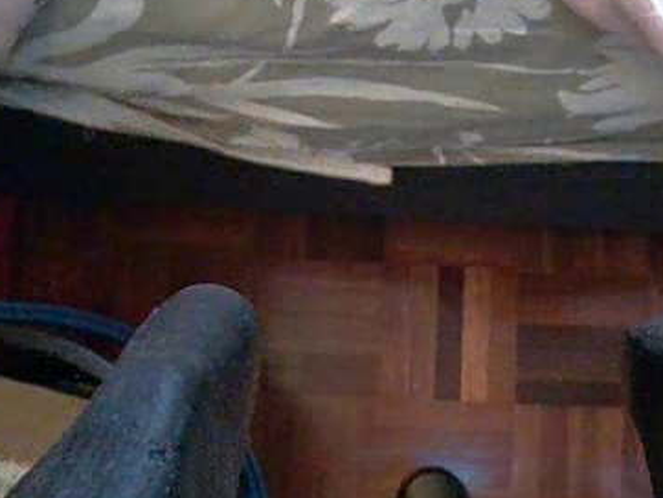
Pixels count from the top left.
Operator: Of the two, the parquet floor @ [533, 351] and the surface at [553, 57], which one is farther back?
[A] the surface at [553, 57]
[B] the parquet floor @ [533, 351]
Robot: [B]
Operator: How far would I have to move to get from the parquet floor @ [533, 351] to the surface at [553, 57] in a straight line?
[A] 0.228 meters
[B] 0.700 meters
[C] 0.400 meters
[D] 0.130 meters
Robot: [C]
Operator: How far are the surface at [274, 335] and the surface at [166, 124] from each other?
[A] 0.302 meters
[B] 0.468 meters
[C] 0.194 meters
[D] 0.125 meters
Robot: [A]
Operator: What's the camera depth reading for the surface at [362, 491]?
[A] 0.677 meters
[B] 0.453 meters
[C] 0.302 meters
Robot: [A]
